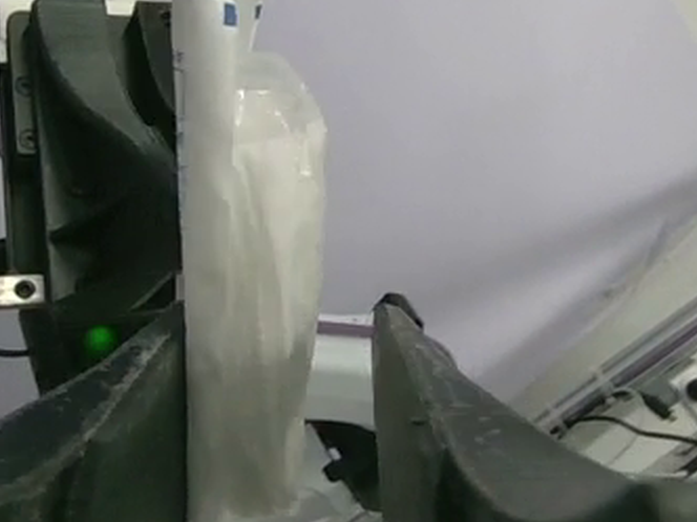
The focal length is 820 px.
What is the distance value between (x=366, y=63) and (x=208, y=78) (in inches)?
27.09

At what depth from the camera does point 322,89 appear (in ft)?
2.622

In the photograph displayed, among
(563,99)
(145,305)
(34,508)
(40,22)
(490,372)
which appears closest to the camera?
(34,508)

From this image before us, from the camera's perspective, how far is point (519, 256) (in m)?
0.873

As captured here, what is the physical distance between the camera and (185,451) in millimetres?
131

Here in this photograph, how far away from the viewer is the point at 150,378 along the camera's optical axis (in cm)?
10.5

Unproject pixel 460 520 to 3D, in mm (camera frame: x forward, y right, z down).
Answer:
(66, 9, 20)

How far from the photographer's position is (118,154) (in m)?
0.216

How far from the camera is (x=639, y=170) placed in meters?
0.862

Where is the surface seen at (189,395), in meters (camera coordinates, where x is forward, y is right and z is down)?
(0.137, -0.026, 0.022)

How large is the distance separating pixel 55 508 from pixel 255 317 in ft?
0.246

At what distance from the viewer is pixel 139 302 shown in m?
0.216

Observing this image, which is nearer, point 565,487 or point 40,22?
point 565,487

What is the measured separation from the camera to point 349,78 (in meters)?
0.800

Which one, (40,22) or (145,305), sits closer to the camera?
(145,305)

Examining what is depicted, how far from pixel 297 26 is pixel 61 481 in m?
0.751

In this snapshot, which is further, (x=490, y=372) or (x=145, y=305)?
(x=490, y=372)

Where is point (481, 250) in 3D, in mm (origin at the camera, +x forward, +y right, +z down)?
(866, 139, -12)

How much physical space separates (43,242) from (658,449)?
805 millimetres

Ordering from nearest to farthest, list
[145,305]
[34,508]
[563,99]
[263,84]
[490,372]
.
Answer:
[34,508]
[263,84]
[145,305]
[563,99]
[490,372]

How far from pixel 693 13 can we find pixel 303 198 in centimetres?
83.8

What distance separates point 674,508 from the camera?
36 millimetres

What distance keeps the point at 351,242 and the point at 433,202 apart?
93 mm
